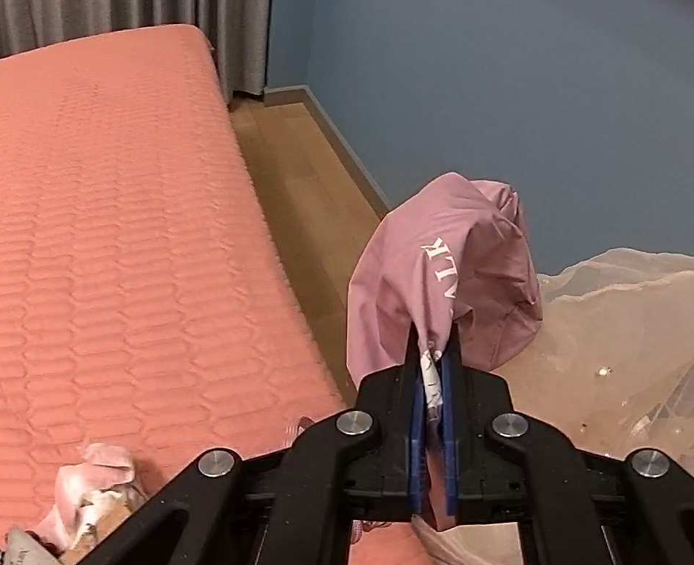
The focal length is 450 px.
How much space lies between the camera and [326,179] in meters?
1.396

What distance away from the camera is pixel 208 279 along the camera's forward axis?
47.8 centimetres

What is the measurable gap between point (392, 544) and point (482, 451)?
1.008 ft

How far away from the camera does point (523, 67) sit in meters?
0.653

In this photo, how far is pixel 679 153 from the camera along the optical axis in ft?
1.457

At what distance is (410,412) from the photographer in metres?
0.093

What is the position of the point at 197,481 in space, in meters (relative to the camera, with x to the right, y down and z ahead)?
(-0.030, 0.039, 0.078)

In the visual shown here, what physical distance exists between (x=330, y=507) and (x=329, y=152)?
4.901 ft

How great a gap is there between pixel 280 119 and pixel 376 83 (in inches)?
22.29

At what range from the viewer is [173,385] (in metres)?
0.395

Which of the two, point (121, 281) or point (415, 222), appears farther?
point (121, 281)

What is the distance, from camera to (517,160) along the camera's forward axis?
74.1cm

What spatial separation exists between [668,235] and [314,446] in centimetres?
61.1

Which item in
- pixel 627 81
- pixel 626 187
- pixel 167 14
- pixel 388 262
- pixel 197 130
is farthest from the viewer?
pixel 167 14

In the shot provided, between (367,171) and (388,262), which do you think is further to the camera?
(367,171)

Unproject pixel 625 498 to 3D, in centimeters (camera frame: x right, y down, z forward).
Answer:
(4.9, 4.3, 6.5)

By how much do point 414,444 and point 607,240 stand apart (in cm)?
65.3

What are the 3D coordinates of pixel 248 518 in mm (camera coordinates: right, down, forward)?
(-21, 47, 80)

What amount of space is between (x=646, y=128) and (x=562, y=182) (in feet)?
0.631

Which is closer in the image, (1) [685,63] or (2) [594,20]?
(1) [685,63]

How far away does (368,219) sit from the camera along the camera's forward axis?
1291mm

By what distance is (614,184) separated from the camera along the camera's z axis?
560mm

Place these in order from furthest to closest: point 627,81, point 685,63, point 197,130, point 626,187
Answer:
point 197,130
point 626,187
point 627,81
point 685,63
